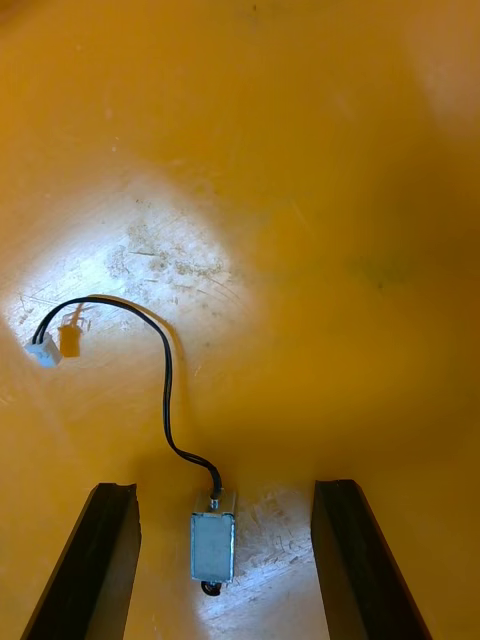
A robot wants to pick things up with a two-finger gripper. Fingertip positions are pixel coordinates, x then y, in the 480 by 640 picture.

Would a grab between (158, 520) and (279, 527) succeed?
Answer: Yes

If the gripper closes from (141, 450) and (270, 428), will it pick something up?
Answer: No

